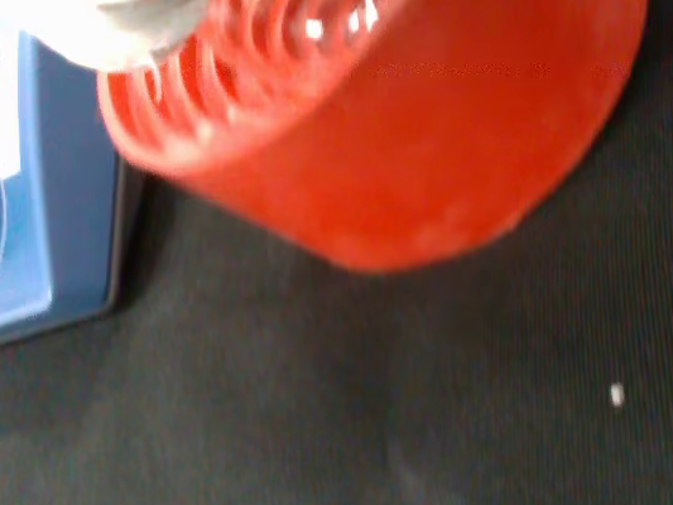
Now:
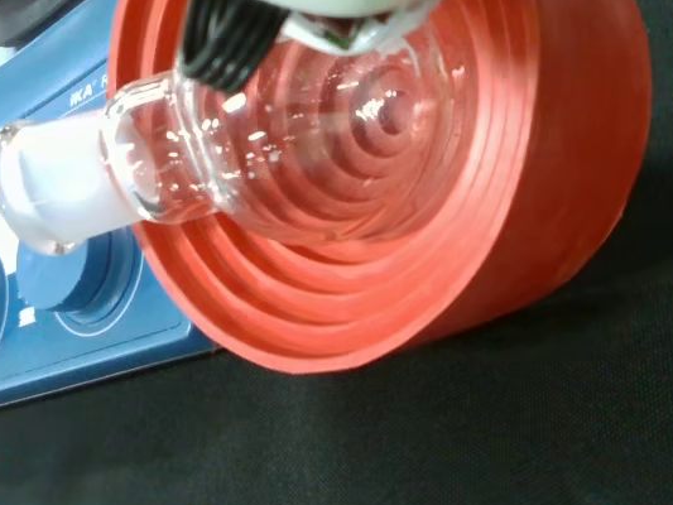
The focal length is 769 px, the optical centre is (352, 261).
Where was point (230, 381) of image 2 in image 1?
[108, 348]
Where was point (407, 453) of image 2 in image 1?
[257, 431]
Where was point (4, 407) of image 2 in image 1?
out of view
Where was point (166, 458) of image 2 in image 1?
[48, 428]
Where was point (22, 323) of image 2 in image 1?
out of view
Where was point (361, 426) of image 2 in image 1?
[220, 400]
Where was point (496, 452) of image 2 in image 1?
[336, 433]
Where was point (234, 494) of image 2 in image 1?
[104, 467]
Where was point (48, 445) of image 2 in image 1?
out of view
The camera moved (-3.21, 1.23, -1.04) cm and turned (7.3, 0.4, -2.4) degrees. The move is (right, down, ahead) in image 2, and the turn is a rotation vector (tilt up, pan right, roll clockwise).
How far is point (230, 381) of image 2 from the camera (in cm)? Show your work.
Same point in image 1: (108, 348)
Lens distortion: small
With the camera's turn undone = (108, 348) rotated by (-7.3, -0.4, 2.4) degrees = (91, 439)
Shift in x = 91 - 230 = -139 px
Pixels from centre = 91 - 352 = -261 px
Depth = (focal length · move right - pixels from centre · move ahead) / shift = (769 · (-3.21) - (-261) · (-1.04)) / (-139) = (-2468.49 - 271.44) / (-139) = -2739.93 / (-139) = 19.7 cm
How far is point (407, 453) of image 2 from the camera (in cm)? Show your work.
Same point in image 1: (257, 431)
Lens distortion: small
With the camera's turn undone = (257, 431) rotated by (-7.3, -0.4, 2.4) degrees = (238, 533)
Shift in x = 238 - 407 = -169 px
Pixels from centre = 238 - 352 = -114 px
Depth = (focal length · move right - pixels from centre · move ahead) / shift = (769 · (-3.21) - (-114) · (-1.04)) / (-169) = (-2468.49 - 118.56) / (-169) = -2587.05 / (-169) = 15.3 cm
